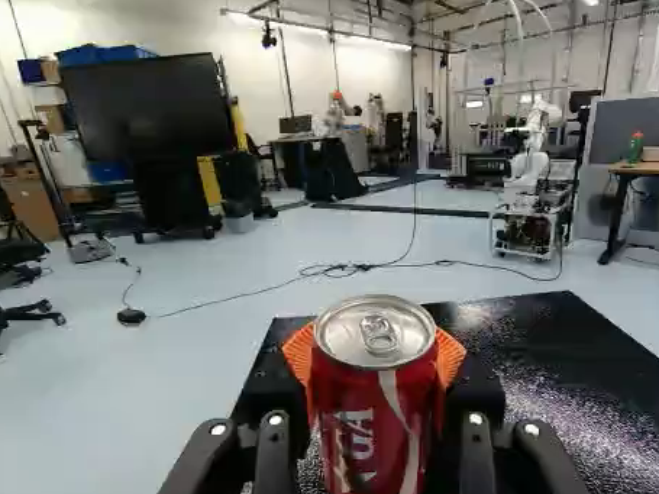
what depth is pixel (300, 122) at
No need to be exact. Maybe 682 centimetres.
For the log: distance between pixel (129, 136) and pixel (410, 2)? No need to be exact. It's about 680 centimetres.
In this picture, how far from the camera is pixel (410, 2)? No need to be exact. The camera is 765 centimetres from pixel (410, 2).
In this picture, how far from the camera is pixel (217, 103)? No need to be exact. I'd say 341 centimetres.
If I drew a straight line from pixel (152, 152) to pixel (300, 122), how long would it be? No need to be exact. Just about 358 centimetres.
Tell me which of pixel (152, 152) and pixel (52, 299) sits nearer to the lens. Pixel (52, 299) is nearer.
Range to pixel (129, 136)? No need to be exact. Somewhere near 374 centimetres.
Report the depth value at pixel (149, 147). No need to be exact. Depth: 373 centimetres.
